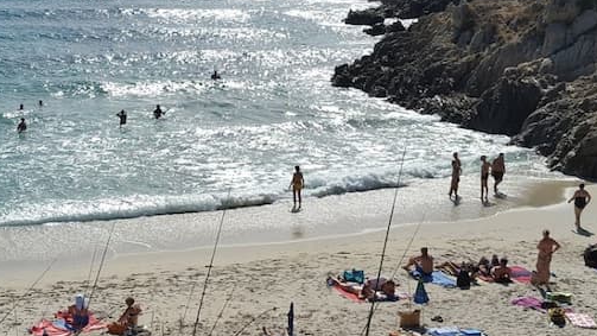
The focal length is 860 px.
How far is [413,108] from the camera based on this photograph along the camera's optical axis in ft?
113

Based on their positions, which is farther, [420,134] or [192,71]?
[192,71]

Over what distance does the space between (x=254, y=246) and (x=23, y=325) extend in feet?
22.0

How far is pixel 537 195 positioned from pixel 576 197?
2958mm

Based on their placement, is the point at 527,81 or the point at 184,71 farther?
the point at 184,71

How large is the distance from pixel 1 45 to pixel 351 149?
913 inches

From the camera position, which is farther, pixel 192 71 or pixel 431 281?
pixel 192 71

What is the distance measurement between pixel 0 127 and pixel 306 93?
13573 mm

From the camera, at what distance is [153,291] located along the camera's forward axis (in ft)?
53.4

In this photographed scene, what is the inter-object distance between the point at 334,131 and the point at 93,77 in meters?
12.9

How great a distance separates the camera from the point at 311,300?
53.0ft

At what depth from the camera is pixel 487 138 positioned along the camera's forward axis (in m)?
30.4

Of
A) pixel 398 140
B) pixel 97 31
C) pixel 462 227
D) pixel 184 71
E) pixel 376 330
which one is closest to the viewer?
pixel 376 330

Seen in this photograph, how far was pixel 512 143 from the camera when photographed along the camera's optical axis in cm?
2958

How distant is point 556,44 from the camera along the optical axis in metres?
32.8

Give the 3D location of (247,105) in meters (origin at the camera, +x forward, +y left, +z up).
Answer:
(34.56, 2.08, 2.51)

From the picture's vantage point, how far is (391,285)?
1616 centimetres

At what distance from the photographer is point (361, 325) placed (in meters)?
15.2

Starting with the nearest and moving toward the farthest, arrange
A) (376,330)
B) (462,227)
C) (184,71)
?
1. (376,330)
2. (462,227)
3. (184,71)

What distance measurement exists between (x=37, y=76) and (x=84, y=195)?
1673 centimetres

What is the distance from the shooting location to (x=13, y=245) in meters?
18.5

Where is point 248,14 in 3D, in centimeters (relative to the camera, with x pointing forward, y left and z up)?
(6145, 362, 1085)

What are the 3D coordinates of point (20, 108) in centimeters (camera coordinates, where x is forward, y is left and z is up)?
(3085, 1025, 221)
